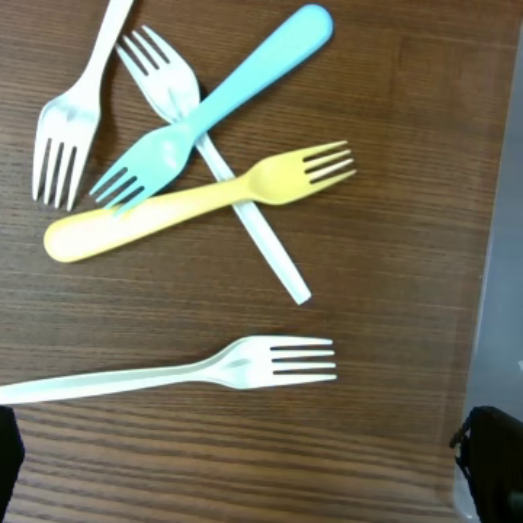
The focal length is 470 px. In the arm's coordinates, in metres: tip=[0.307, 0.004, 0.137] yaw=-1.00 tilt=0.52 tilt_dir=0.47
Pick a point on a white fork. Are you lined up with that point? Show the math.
White fork: pixel (243, 368)
Going straight down, the gripper lands at: (226, 346)
Error right in the image ≈ 0.008 m
Error up in the image ≈ -0.011 m
Image right, in the arm's axes = (cos(yaw), sin(yaw)) = (cos(-1.00), sin(-1.00)) = (0.540, -0.841)
Image up, in the arm's axes = (-sin(yaw), cos(yaw)) = (0.841, 0.540)
Move = error right × image right + error up × image up = 0.008 × (0.540, -0.841) + (-0.011) × (0.841, 0.540) = (-0.005, -0.013) m
Target = tip + move = (0.307, 0.004) + (-0.005, -0.013) = (0.302, -0.009) m
Length of the move = √((-0.005)² + (-0.013)²) = 0.014 m
Lined up (within 0.02 m)? 0.014 < 0.02, so yes
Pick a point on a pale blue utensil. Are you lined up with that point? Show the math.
Pale blue utensil: pixel (150, 166)
Going straight down, the gripper lands at: (226, 346)
Error right in the image ≈ -0.040 m
Error up in the image ≈ 0.088 m
Image right, in the arm's axes = (cos(yaw), sin(yaw)) = (cos(-1.00), sin(-1.00)) = (0.540, -0.841)
Image up, in the arm's axes = (-sin(yaw), cos(yaw)) = (0.841, 0.540)
Move = error right × image right + error up × image up = -0.040 × (0.540, -0.841) + 0.088 × (0.841, 0.540) = (0.052, 0.081) m
Target = tip + move = (0.307, 0.004) + (0.052, 0.081) = (0.359, 0.085) m
Length of the move = √(0.052² + 0.081²) = 0.096 m
Lined up (within 0.02 m)? 0.096 ≥ 0.02, so no
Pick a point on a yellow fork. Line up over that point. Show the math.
Yellow fork: pixel (276, 182)
Going straight down, the gripper lands at: (226, 346)
Error right in the image ≈ 0.023 m
Error up in the image ≈ 0.084 m
Image right, in the arm's axes = (cos(yaw), sin(yaw)) = (cos(-1.00), sin(-1.00)) = (0.540, -0.841)
Image up, in the arm's axes = (-sin(yaw), cos(yaw)) = (0.841, 0.540)
Move = error right × image right + error up × image up = 0.023 × (0.540, -0.841) + 0.084 × (0.841, 0.540) = (0.083, 0.026) m
Target = tip + move = (0.307, 0.004) + (0.083, 0.026) = (0.390, 0.030) m
Length of the move = √(0.083² + 0.026²) = 0.087 m
Lined up already (within 0.02 m)? 0.087 ≥ 0.02, so no
